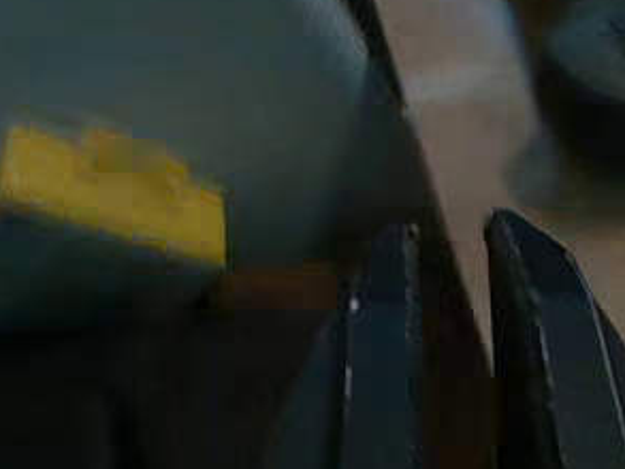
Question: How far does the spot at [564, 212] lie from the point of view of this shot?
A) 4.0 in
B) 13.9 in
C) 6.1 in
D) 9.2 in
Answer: D) 9.2 in

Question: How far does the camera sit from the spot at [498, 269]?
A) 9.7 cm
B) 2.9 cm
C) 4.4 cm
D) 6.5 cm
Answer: A) 9.7 cm

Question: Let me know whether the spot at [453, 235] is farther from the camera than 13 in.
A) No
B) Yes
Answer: A) No

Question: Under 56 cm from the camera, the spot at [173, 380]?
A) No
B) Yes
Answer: B) Yes

